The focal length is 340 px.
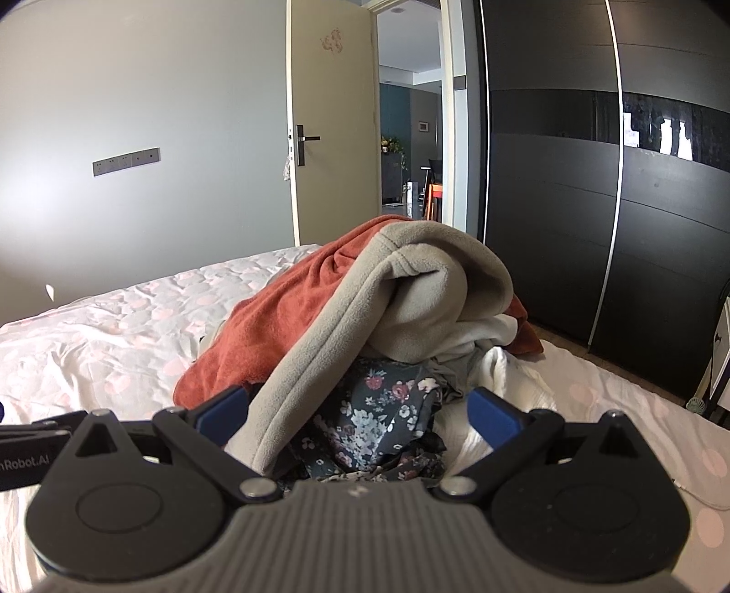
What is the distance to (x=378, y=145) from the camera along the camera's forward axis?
234.1 centimetres

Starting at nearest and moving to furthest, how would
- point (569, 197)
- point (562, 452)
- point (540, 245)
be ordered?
point (562, 452) < point (569, 197) < point (540, 245)

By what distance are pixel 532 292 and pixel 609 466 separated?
189.4 centimetres

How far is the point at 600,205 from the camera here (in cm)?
122.3

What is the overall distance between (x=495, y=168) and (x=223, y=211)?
163.0 centimetres

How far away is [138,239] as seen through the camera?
170.7 cm

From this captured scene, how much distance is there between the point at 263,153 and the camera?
76.07 inches

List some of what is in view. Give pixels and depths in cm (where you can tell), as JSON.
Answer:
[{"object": "open door", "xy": [333, 137], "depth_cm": 201.7}, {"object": "white cable", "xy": [677, 484]}, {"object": "red fleece", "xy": [283, 319], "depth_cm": 46.7}, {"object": "dark sliding wardrobe", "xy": [593, 205], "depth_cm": 125.1}, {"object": "floral garment", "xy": [379, 411], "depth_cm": 39.0}, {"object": "grey fleece", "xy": [411, 283], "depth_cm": 35.4}]

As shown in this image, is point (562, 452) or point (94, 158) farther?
point (94, 158)

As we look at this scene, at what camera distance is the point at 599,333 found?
54.95 inches

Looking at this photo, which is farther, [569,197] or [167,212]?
[167,212]

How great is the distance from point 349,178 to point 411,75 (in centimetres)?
390.1

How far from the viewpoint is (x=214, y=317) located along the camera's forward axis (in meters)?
0.859

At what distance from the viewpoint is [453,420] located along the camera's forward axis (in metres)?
0.402

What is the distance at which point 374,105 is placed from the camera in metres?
2.191

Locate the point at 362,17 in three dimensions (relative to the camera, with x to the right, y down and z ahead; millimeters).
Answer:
(11, -2116, 1849)

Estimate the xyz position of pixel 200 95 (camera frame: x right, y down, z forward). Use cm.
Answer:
(-97.6, -126.7, 161.2)

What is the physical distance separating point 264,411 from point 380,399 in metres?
0.137
